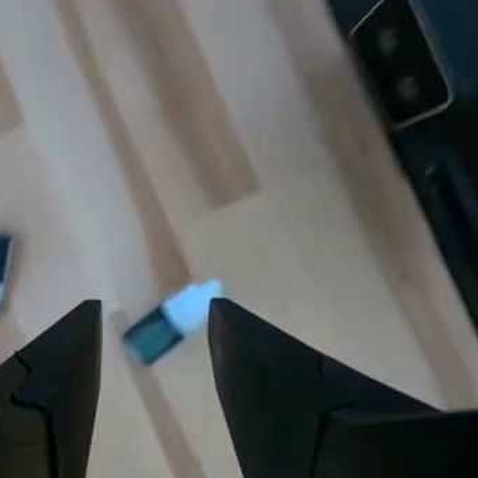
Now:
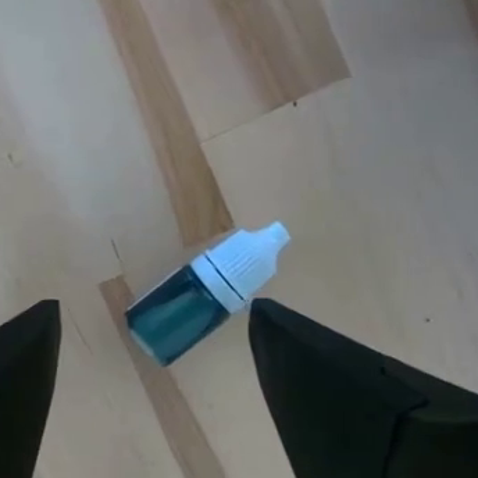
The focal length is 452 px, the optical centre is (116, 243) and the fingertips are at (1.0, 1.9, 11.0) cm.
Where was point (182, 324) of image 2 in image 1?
[157, 340]
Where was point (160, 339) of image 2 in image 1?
[144, 350]
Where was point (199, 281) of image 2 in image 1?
[168, 314]
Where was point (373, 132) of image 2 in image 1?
[276, 225]
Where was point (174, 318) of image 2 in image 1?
[153, 337]
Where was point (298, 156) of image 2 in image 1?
[230, 238]
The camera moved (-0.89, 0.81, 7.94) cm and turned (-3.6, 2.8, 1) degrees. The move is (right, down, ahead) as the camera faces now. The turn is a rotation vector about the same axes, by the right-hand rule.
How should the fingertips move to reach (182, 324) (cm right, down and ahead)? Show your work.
Same point in image 1: (157, 340)
Lens distortion: small
Without the rotation = (157, 340) rotated by (3.6, -2.8, -1) degrees = (136, 310)
Parallax in x = 136 − 182 = -46 px
Pixels from centre = 136 − 116 = 20 px
Depth = (focal length × move right − pixels from centre × move ahead) ÷ parallax = (452 × (-0.89) − 20 × 7.94) ÷ (-46) = (-402.28 − 158.8) ÷ (-46) = -561.08 ÷ (-46) = 12.2 cm
Right of the camera = (x − centre x) × depth ÷ focal length = (182 − 116) × 12.2 ÷ 452 = 1.8 cm
Down from the camera = (y − centre y) × depth ÷ focal length = (324 − 243) × 12.2 ÷ 452 = 2.2 cm
Offset = (right, down, depth) − fingertips = (1.8, 2.2, 12.2) − (1.0, 1.9, 11.0) = (0.8, 0.3, 1.2) cm
Between the fingers? maybe
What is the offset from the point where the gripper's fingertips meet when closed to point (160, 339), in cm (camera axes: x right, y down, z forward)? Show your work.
Same point in image 1: (144, 350)
Lens distortion: small
Without the rotation = (144, 350) rotated by (3.6, -2.8, -1) degrees = (123, 320)
Parallax in x = 123 − 160 = -37 px
Pixels from centre = 123 − 116 = 7 px
Depth = (focal length × move right − pixels from centre × move ahead) ÷ parallax = (452 × (-0.89) − 7 × 7.94) ÷ (-37) = (-402.28 − 55.58) ÷ (-37) = -457.86 ÷ (-37) = 12.4 cm
Right of the camera = (x − centre x) × depth ÷ focal length = (160 − 116) × 12.4 ÷ 452 = 1.2 cm
Down from the camera = (y − centre y) × depth ÷ focal length = (339 − 243) × 12.4 ÷ 452 = 2.6 cm
Offset = (right, down, depth) − fingertips = (1.2, 2.6, 12.4) − (1.0, 1.9, 11.0) = (0.2, 0.7, 1.4) cm
Between the fingers? maybe
